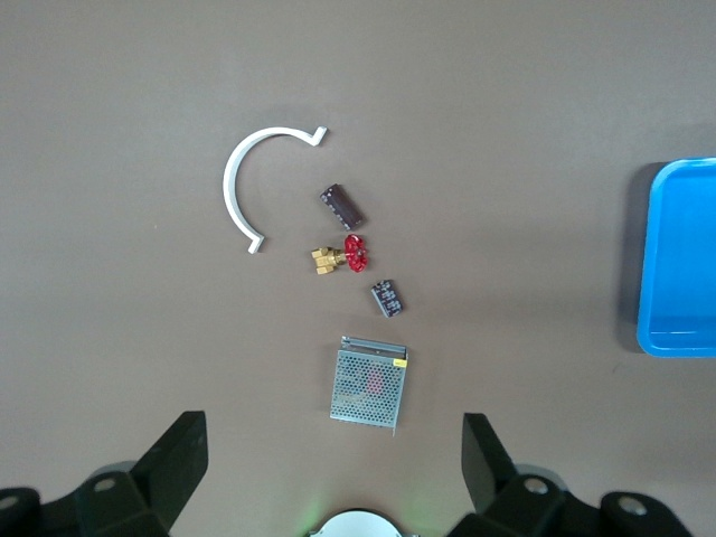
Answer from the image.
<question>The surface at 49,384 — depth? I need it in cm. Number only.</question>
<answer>71.0</answer>
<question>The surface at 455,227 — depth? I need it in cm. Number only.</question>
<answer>60.6</answer>
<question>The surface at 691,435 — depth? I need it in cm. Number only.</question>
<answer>64.4</answer>
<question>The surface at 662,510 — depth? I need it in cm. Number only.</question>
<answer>9.5</answer>
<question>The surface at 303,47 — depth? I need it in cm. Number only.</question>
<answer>57.0</answer>
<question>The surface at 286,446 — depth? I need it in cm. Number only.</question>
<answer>70.2</answer>
